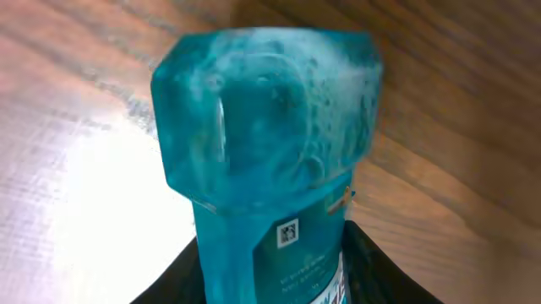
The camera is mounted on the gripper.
The z-distance from the camera to the bottle located at (x=270, y=152) is 0.06 m.
From the look of it, pixel (x=453, y=181) is 0.14 m from the camera.
Pixel (x=461, y=72) sits 0.12 m from the camera.
Pixel (x=23, y=263) is more remote from the camera than pixel (x=275, y=160) by 0.05 m.
The camera sees pixel (x=384, y=182) at a depth of 0.13 m.
